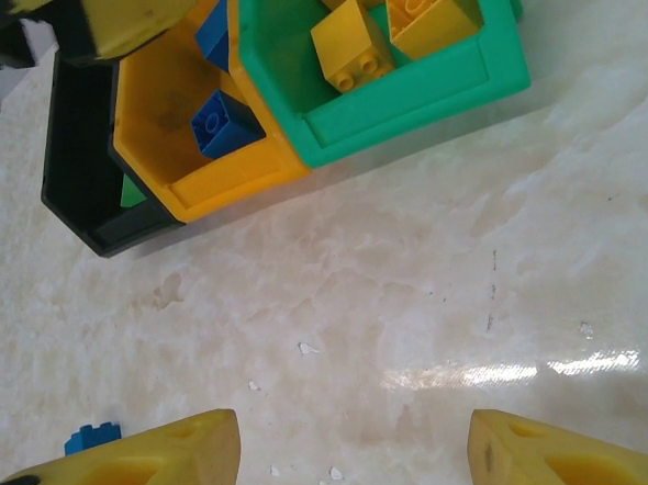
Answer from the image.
[request] Claim one: the blue lego at (89, 438) sits left of the blue brick at (213, 37). Claim two: the blue lego at (89, 438) sits right of the blue brick at (213, 37). Which claim is true, the first claim or the second claim?
Options: the first claim | the second claim
[reply] the first claim
[request] Looking at the front of a transparency of this image, is the orange-yellow brick at (355, 57) on the left or right of the blue brick at (213, 37)?
Options: right | left
[reply] right
[request] After spinning the image half a turn, is the blue lego at (89, 438) on the right-hand side?
Options: yes | no
[reply] yes
[request] If you index the photo as a matrix with rows counted from the top, does the orange-yellow brick at (355, 57) sit in an earlier row than the blue lego at (89, 438)?
Options: no | yes
[reply] yes
